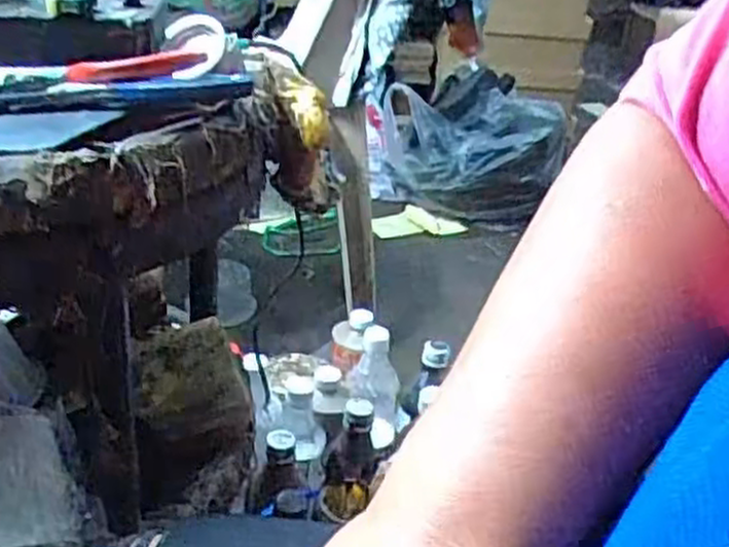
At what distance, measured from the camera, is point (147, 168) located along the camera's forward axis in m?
0.424

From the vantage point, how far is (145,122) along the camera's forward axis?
1.481ft

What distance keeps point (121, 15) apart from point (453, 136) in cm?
122.8

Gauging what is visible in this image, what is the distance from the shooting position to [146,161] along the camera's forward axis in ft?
1.389

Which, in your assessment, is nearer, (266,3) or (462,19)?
(462,19)

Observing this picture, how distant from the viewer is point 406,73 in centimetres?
193.5

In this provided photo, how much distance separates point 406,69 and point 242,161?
147.5 centimetres

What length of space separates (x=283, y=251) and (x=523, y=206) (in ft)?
1.769

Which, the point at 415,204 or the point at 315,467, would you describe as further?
the point at 415,204

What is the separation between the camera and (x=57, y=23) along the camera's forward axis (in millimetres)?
519

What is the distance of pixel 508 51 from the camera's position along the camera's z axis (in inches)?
75.87

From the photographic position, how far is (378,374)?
1.007 m

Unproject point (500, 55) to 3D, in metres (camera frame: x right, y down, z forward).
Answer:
(0.308, -0.497, 1.901)

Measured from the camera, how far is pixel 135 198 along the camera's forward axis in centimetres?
41.7

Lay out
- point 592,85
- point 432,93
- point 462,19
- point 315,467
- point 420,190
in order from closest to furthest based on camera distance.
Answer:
point 315,467, point 462,19, point 420,190, point 432,93, point 592,85

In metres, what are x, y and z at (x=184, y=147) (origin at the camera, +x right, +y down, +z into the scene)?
(-0.098, -0.069, 0.448)

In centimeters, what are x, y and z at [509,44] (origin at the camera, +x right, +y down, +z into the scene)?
(33.4, -52.7, 192.5)

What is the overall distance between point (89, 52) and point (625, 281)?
0.412m

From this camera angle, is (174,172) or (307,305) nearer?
(174,172)

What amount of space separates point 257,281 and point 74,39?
2.790 feet

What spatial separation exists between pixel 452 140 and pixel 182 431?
121.5 cm

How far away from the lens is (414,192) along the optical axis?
1.725m

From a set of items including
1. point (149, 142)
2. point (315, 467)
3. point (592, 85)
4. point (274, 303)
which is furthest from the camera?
point (592, 85)
